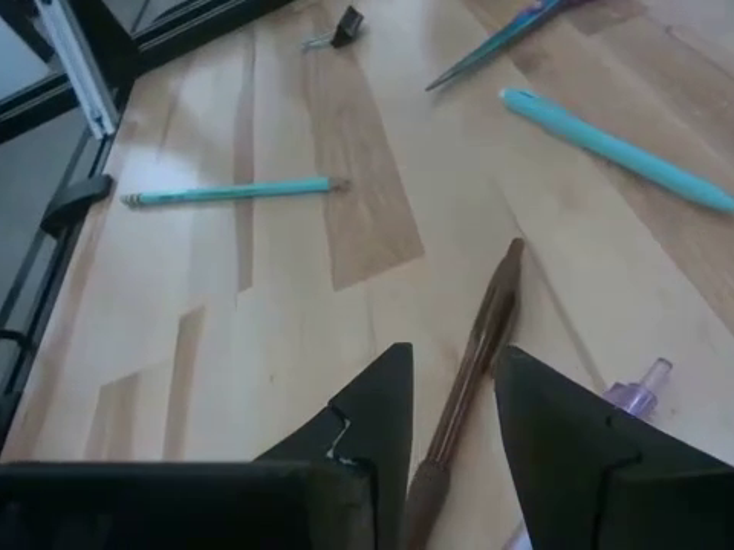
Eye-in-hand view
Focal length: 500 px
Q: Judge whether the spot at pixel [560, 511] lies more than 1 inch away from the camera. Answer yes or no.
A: yes
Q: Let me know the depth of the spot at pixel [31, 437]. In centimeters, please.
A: 25.8 centimeters
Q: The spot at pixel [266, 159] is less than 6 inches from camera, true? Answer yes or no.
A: no
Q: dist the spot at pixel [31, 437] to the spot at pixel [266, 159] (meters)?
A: 0.202 meters
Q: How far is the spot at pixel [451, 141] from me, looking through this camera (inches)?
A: 10.7 inches
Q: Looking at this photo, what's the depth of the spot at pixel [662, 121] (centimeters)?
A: 21.9 centimeters
